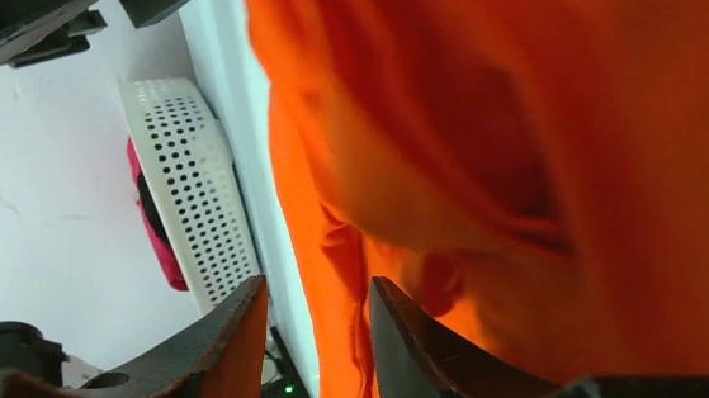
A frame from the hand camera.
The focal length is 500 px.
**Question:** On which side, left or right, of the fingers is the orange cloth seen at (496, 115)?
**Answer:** right

